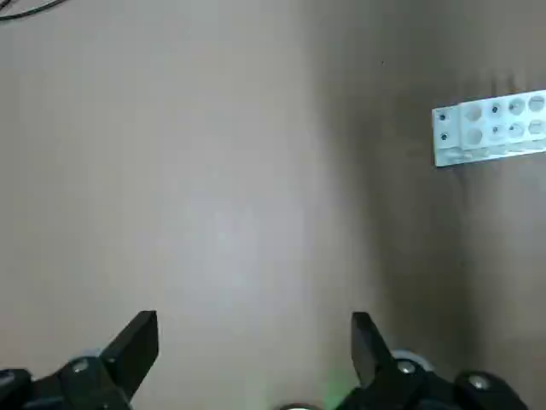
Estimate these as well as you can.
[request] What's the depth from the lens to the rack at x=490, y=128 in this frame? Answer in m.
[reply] approx. 0.482 m
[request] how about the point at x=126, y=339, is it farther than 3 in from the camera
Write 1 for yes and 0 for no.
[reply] 1
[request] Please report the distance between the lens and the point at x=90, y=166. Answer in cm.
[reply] approx. 60.3 cm
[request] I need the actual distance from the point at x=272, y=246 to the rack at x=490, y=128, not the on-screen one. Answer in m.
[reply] approx. 0.399 m
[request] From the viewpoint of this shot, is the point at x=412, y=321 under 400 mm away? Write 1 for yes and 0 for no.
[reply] 0
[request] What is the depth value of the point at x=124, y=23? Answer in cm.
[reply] approx. 55.5 cm
